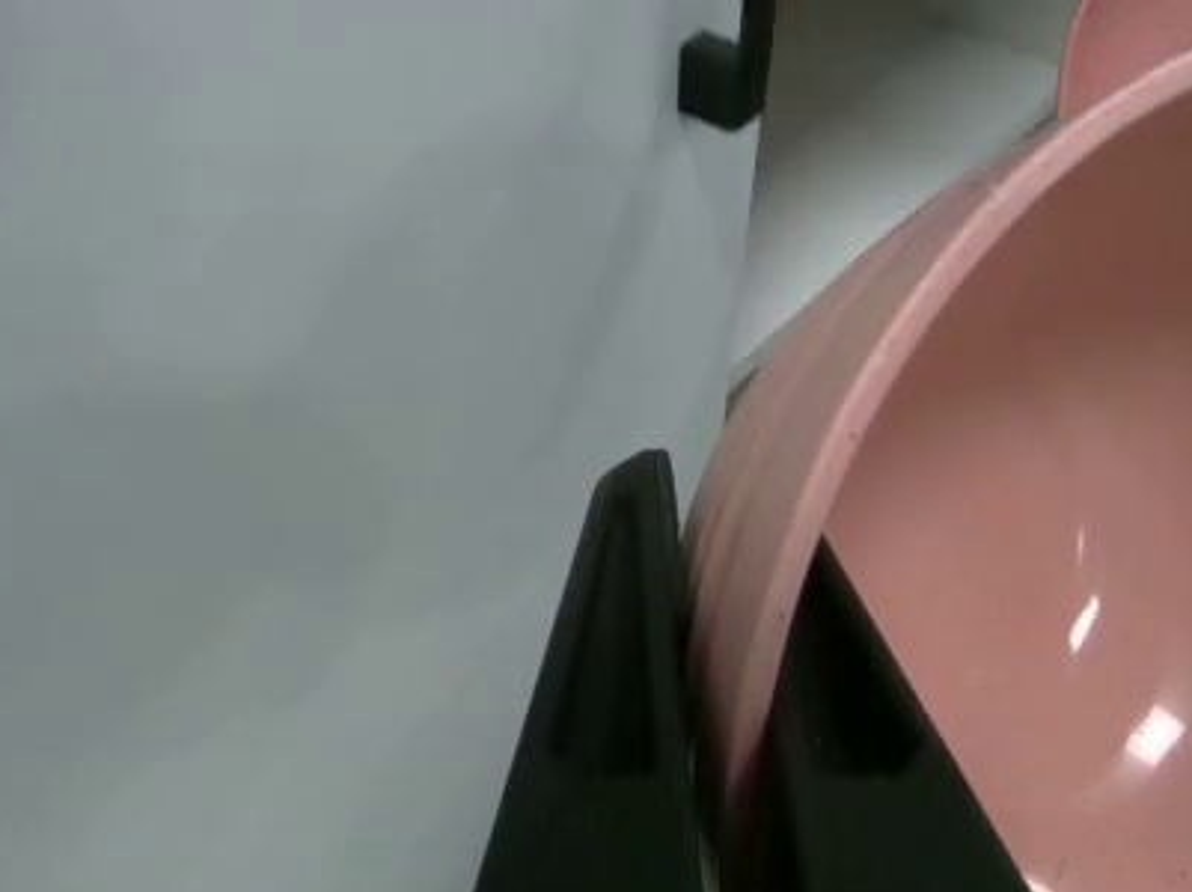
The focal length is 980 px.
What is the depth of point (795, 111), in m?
0.566
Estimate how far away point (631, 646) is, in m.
0.098
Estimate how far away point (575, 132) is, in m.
0.250
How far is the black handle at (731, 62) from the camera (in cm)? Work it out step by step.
Actual size ≈ 2.3 cm
Edge pixels: (683, 56), (769, 68)
Size in the image = √((769 − 683)² + (68 − 56)²) = 87 px
Depth = focal length × actual size ÷ size in the image = 980 × 2.3 ÷ 87 = 25.9 cm
